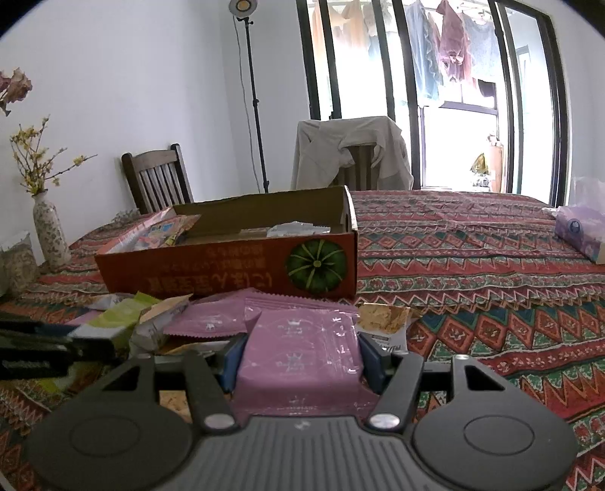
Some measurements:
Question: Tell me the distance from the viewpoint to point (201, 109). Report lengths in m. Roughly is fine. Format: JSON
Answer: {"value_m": 1.40}

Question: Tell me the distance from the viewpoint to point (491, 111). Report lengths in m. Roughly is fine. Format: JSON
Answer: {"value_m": 2.71}

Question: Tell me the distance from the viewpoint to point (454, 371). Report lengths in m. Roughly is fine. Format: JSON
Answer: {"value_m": 0.07}

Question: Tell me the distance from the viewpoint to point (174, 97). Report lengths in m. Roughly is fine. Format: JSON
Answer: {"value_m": 1.11}

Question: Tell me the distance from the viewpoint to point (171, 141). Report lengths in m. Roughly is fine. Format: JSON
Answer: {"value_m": 1.16}

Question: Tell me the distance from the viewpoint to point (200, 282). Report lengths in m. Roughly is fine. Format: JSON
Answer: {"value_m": 0.29}

